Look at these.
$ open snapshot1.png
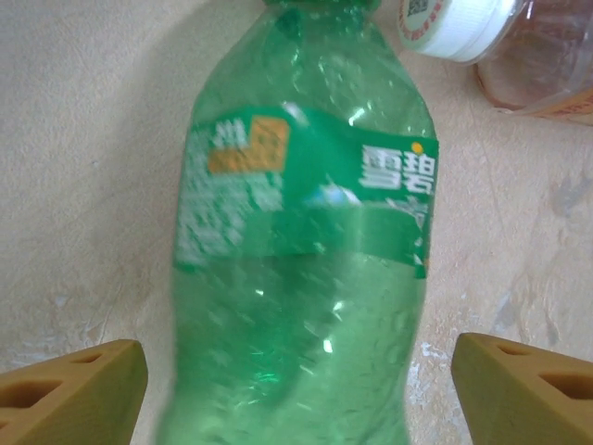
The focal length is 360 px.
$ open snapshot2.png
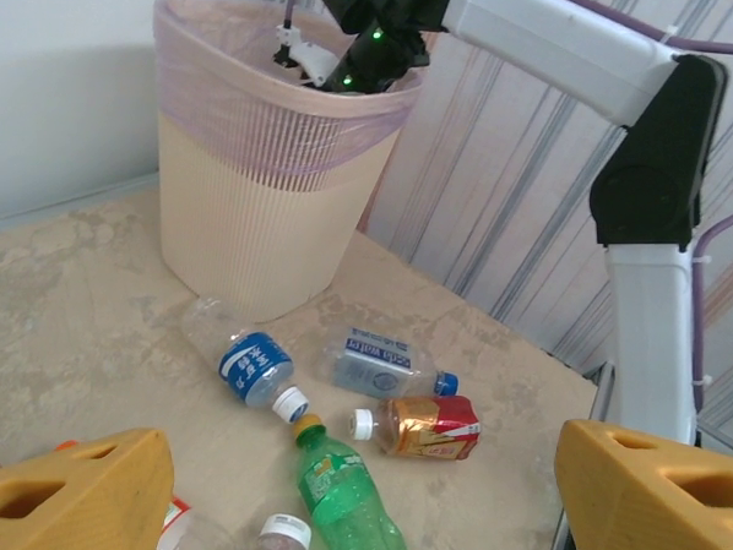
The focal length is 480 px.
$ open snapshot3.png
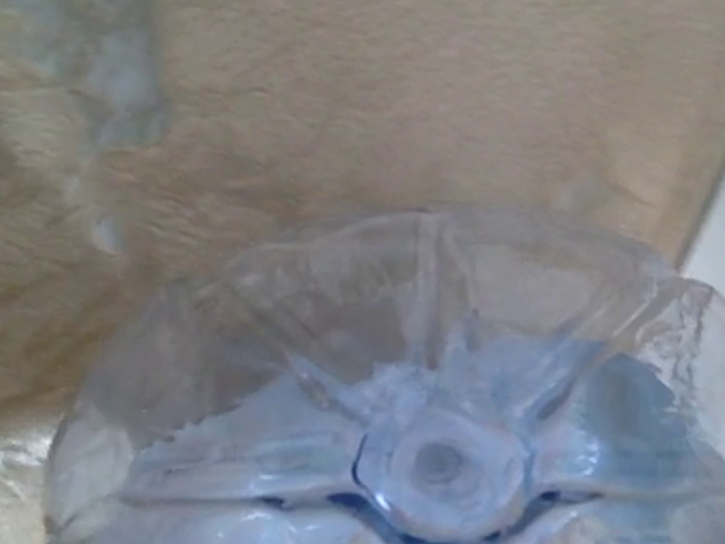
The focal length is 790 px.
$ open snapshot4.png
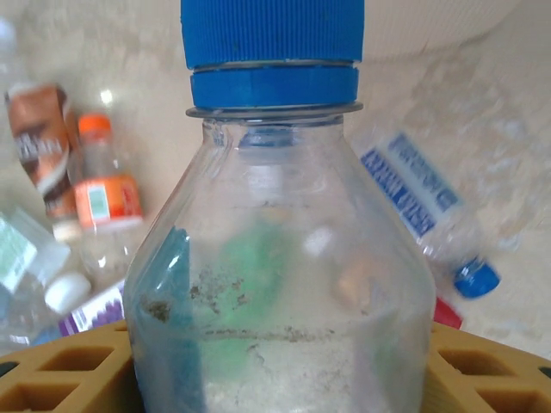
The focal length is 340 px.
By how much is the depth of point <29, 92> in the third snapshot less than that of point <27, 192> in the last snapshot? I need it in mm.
320 millimeters
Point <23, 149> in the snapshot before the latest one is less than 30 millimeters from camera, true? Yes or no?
no
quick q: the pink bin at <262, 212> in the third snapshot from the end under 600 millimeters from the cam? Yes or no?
yes
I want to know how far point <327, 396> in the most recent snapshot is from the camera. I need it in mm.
52 millimeters
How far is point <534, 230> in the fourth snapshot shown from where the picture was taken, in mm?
290 millimeters
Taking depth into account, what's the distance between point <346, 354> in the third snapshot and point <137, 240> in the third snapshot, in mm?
30 millimeters
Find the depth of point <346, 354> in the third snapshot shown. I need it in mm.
76 millimeters
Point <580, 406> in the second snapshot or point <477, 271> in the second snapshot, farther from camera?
point <477, 271> in the second snapshot
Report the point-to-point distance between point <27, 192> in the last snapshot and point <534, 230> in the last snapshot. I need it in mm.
529 millimeters
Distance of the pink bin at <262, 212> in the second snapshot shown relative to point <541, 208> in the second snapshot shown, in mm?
441 millimeters
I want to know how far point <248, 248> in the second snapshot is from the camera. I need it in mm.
500 millimeters
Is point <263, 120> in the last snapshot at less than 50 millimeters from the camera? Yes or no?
no
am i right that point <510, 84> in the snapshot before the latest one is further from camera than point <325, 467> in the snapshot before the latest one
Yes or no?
yes
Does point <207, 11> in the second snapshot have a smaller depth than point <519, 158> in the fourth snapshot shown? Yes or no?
no
